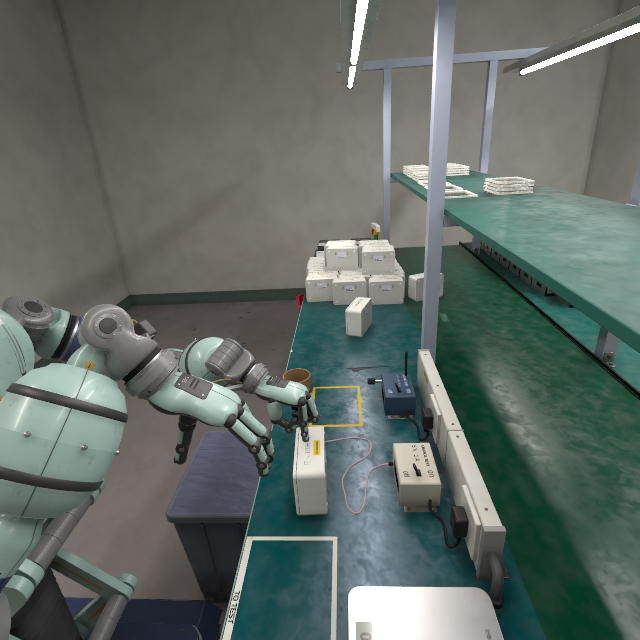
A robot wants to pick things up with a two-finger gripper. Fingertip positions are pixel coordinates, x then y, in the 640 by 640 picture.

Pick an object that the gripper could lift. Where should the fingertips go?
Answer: [[396, 484], [442, 481]]

